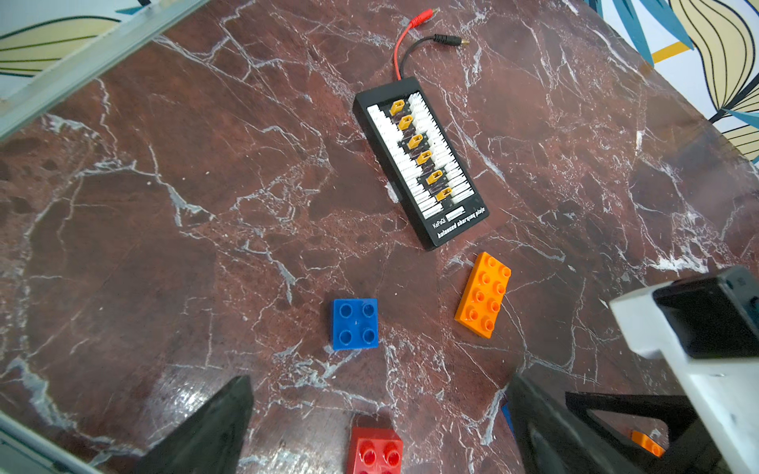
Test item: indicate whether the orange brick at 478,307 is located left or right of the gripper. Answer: Right
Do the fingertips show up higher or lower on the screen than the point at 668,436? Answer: Higher
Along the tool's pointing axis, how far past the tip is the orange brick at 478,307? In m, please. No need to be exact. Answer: 0.11 m
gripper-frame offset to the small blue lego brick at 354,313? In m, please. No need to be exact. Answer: 0.02 m left; 0.04 m down; 0.08 m forward
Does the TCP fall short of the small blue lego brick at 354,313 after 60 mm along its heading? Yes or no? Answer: Yes
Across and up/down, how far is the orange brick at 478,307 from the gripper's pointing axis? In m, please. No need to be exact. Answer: 0.09 m right; 0.06 m down
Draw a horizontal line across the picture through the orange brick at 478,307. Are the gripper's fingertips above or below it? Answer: Below
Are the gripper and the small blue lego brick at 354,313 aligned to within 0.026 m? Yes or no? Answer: No
